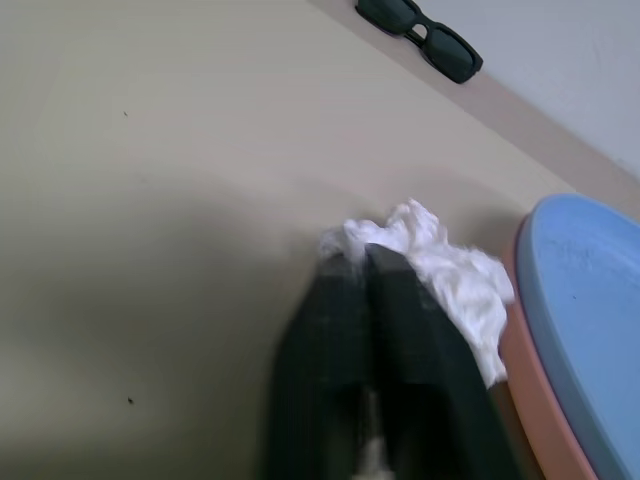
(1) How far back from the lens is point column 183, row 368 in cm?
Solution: Looks like 8.4 centimeters.
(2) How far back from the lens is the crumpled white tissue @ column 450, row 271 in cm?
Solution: Looks like 10.1 centimeters.
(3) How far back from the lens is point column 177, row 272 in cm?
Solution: Looks like 9.9 centimeters.
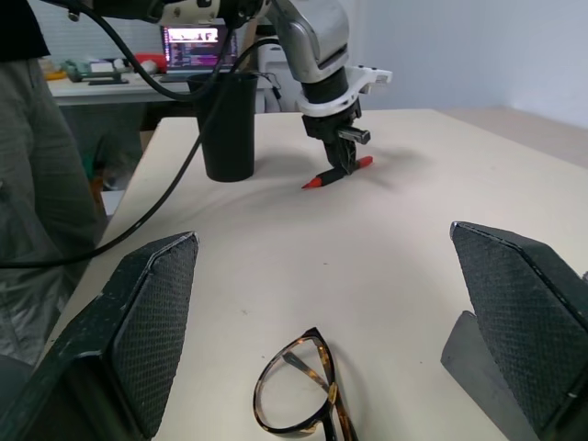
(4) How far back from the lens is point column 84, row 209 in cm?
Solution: Looks like 92.3 centimeters.
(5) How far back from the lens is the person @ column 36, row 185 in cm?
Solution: Looks like 83.3 centimeters.
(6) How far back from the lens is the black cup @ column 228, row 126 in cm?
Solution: Looks like 39.4 centimeters.
